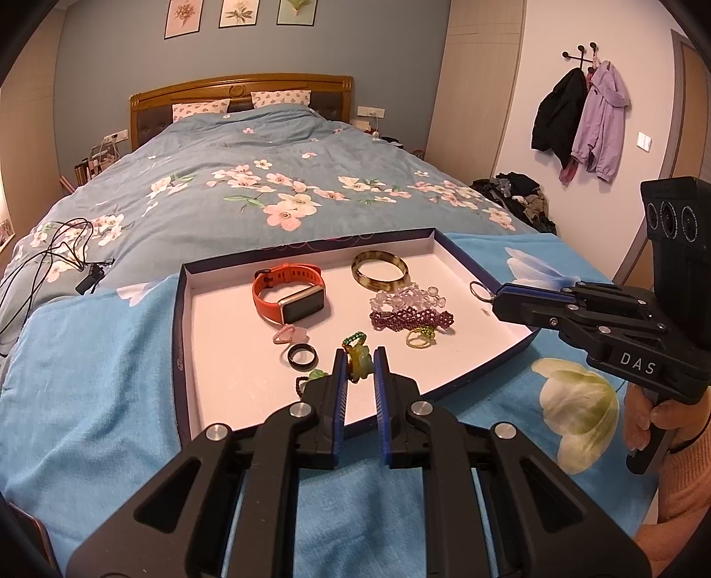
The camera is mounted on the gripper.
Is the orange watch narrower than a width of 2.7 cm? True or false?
False
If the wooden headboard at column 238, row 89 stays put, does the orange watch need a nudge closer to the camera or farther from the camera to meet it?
Farther
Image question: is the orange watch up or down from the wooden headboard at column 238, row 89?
Down
